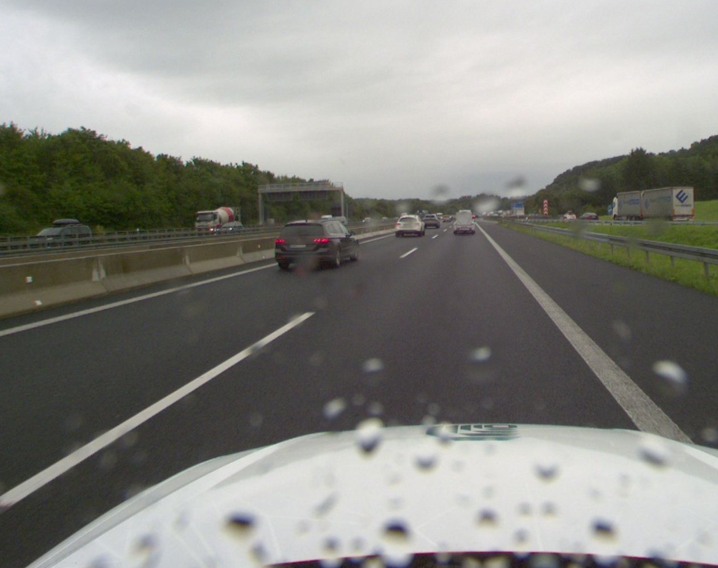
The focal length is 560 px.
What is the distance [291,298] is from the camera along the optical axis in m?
11.1

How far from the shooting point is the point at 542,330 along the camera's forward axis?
23.1ft

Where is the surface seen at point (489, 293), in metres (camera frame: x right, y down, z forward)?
(2.57, 0.20, 10.55)

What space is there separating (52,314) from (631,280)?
11114mm

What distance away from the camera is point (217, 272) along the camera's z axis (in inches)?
665

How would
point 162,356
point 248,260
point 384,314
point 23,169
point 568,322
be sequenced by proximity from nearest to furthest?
point 162,356 < point 568,322 < point 384,314 < point 248,260 < point 23,169

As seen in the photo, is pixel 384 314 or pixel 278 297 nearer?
pixel 384 314

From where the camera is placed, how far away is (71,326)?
913cm

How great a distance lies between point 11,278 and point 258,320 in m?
4.45

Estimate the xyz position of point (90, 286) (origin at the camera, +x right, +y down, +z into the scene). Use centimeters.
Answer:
(-509, -3, 1230)

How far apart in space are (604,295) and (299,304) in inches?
217

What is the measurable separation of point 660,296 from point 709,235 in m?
12.6

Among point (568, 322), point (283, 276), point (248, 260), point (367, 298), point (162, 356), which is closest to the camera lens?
point (162, 356)

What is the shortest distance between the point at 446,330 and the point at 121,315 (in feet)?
17.8

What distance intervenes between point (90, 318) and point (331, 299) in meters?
3.77

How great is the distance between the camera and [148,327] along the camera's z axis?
29.2ft

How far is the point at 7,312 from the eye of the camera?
10.2 m

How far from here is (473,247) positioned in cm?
2563

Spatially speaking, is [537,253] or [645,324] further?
[537,253]

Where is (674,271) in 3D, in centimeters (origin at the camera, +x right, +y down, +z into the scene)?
(747, -22, 1210)

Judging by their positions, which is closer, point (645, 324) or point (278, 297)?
point (645, 324)

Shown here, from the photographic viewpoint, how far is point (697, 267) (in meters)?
13.0

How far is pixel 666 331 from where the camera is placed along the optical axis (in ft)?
21.8
